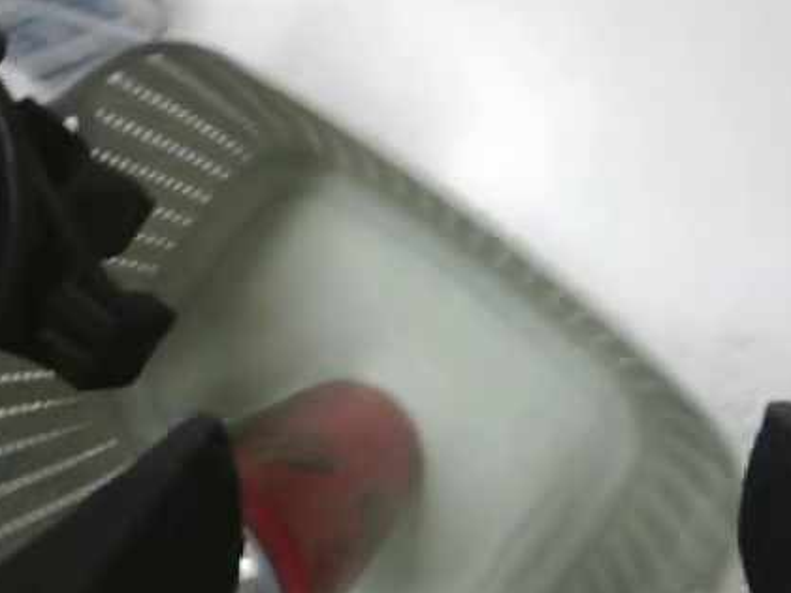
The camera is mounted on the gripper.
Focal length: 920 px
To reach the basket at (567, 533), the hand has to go right.
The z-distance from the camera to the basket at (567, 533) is 38.2 centimeters.
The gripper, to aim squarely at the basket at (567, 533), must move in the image down.
